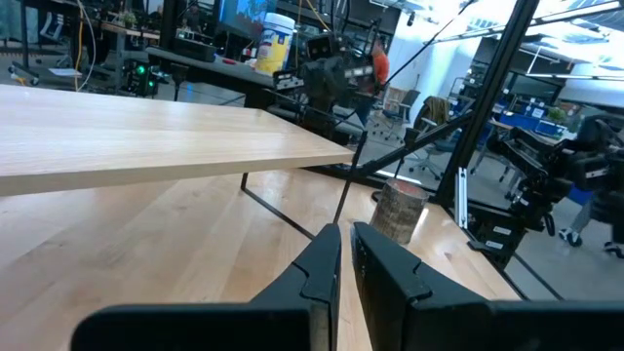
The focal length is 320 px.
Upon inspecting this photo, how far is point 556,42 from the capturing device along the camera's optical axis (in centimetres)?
415.3

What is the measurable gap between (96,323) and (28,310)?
0.31 m

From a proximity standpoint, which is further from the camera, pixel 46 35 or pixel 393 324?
pixel 46 35

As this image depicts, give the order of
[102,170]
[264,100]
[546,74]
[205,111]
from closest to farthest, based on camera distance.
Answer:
[102,170] → [205,111] → [264,100] → [546,74]

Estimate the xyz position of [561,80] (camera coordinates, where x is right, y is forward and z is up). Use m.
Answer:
(3.240, 4.097, 1.295)

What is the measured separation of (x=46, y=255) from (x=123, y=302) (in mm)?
101

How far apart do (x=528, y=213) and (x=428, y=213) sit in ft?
1.08

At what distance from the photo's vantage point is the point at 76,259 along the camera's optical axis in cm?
31.0

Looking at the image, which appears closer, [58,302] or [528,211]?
[58,302]

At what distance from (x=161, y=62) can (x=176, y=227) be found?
2.851ft

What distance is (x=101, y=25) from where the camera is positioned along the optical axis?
4036mm

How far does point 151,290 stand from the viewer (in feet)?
0.99

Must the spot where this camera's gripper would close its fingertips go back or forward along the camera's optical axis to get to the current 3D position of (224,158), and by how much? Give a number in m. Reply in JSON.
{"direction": "forward", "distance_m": 0.156}

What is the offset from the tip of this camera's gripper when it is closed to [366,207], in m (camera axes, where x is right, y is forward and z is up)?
(0.096, 0.541, -0.039)

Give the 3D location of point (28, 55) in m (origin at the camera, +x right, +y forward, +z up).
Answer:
(-3.564, 3.898, 1.546)

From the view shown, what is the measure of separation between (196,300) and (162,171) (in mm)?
149

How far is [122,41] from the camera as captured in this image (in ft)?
13.88

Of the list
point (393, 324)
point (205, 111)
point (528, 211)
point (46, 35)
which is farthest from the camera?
point (46, 35)

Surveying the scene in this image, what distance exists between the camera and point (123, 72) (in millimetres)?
4335

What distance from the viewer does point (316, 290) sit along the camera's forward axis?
0.06 m

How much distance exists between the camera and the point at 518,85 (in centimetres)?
433.7

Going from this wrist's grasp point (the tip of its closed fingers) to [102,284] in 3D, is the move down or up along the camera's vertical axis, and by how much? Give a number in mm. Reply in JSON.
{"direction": "down", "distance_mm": 79}

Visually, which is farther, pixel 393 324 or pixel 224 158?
pixel 224 158

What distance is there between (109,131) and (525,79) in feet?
17.23

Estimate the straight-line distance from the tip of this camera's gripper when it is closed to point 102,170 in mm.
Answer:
161

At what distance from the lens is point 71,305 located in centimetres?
26.3

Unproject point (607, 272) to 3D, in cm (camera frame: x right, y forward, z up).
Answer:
(308.1, 327.9, -98.2)
